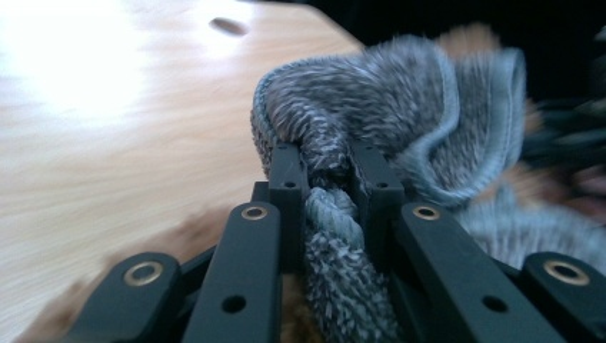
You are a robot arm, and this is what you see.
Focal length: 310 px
The distance between the camera and the grey garment at 429,107 comes out to 12.1 centimeters.
The grey garment at 429,107 and the surface at 66,33 sit about 33.7 centimeters from each other.
The camera is separated from the surface at 240,129 by 28.9 centimeters.
The depth at the surface at 192,240 is 19.7 centimeters.
From the look of it, the surface at 376,25 is 134.9 centimeters from the camera.
